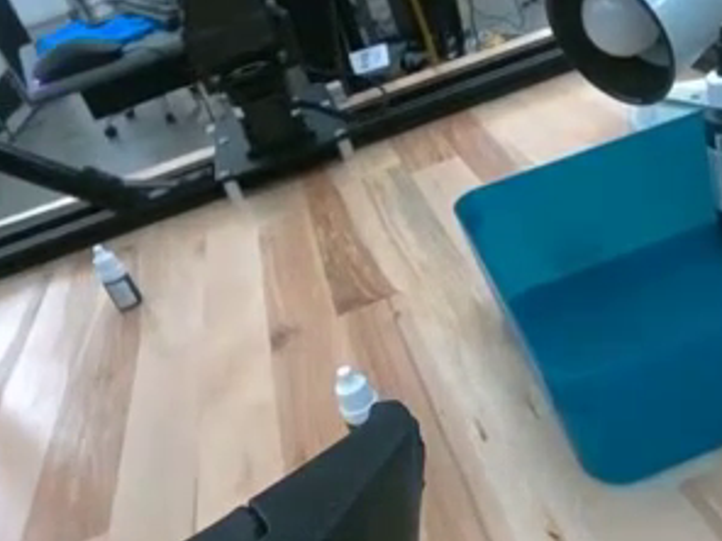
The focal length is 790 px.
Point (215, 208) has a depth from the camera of 75.1 cm.
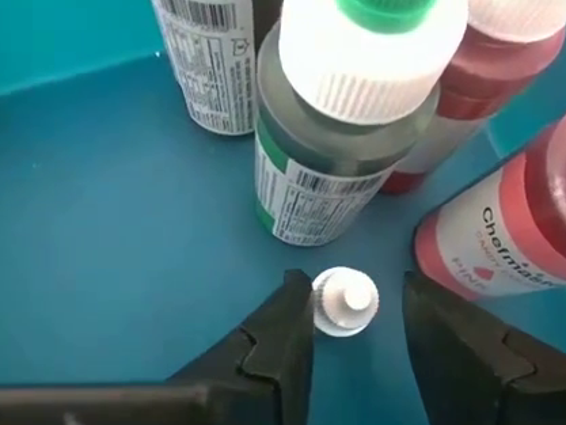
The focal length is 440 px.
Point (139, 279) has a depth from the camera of 14.5 cm.
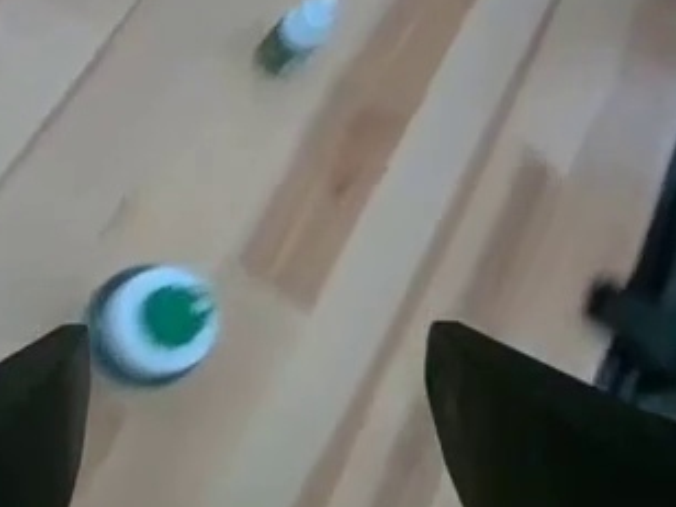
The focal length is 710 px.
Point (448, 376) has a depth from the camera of 10.2 cm.
